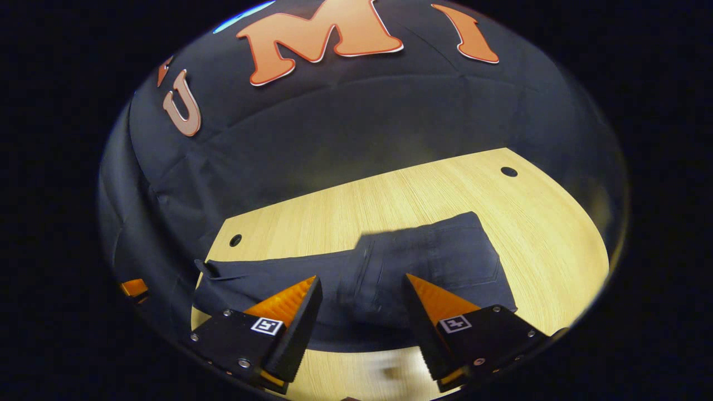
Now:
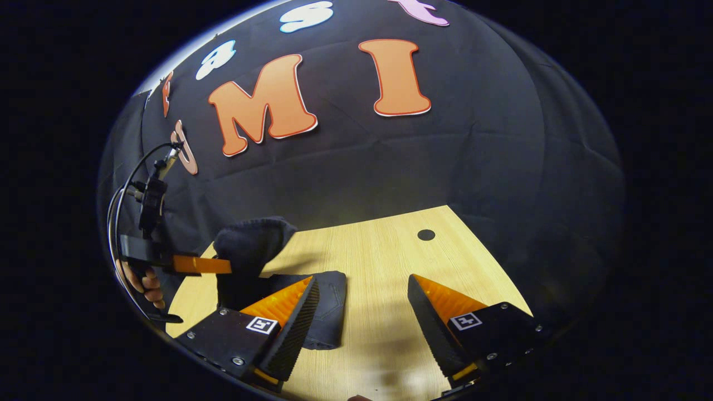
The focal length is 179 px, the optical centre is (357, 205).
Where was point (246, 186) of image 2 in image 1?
[285, 124]
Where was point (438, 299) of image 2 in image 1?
on the gripper
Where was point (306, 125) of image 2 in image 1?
[388, 46]
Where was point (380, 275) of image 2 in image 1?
[493, 215]
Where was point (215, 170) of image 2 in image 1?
[231, 113]
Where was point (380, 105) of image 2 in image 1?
[462, 47]
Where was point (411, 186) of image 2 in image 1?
[483, 126]
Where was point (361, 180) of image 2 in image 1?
[443, 114]
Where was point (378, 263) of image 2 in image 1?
[484, 204]
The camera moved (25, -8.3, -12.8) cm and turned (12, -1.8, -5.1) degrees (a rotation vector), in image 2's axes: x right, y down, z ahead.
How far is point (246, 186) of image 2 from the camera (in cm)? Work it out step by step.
Match in image 1: (285, 124)
Lens distortion: too large to triangulate
Estimated depth ≈ 55.8 cm
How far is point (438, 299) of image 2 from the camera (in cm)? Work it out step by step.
Match in image 1: it moves with the camera, so can't triangulate
Estimated depth ≈ 9.6 cm
